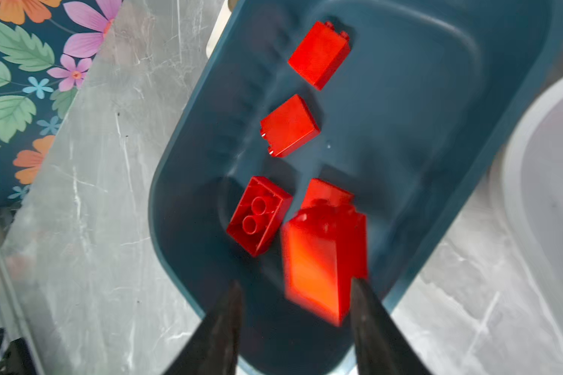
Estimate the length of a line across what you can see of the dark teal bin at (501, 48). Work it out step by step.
Real span ~ 15.9 cm
Edges: (219, 40), (464, 203)
Span in pixels = sqrt((464 - 219)**2 + (203 - 40)**2) = 294 px
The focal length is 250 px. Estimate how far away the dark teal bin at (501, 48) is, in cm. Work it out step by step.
Depth = focal length * real span / span in pixels = 250 * 15.9 / 294 = 13.5 cm
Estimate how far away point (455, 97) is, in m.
0.164
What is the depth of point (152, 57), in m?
0.295
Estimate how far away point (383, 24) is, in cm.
18.7
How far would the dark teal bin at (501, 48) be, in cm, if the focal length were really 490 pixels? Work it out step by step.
Depth = focal length * real span / span in pixels = 490 * 15.9 / 294 = 26.5 cm
